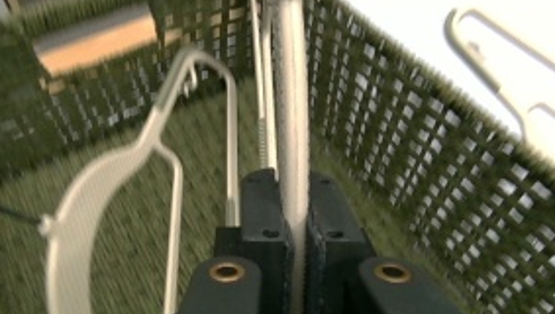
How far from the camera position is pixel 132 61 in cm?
30.9

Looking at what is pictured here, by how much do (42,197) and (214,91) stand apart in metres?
0.163

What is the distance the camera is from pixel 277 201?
0.095 meters

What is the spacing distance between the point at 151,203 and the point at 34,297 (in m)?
0.097

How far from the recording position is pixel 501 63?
1.400 ft

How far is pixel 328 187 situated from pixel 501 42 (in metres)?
0.420

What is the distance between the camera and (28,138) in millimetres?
298

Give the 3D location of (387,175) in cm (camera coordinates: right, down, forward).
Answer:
(7.3, 1.3, 29.5)

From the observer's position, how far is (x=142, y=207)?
298 mm

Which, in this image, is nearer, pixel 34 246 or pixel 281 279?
pixel 281 279

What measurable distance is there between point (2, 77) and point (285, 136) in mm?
252

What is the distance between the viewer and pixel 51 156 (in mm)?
317

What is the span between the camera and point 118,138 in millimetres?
332

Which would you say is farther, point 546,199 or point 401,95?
point 401,95

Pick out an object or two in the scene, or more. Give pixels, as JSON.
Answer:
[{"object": "held hanger", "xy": [291, 93]}]

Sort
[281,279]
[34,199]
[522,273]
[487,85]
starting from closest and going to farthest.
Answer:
[281,279], [522,273], [34,199], [487,85]

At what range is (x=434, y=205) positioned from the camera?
0.266 meters

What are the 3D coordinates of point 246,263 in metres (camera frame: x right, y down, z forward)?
(-0.006, 0.019, 0.073)
